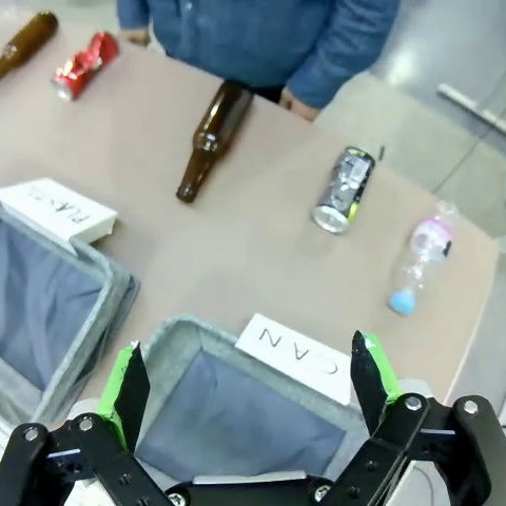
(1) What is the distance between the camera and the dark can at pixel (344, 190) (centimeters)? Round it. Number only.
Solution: 48
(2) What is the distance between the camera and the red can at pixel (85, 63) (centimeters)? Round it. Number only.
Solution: 53
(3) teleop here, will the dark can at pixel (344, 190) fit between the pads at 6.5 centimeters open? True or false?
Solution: true
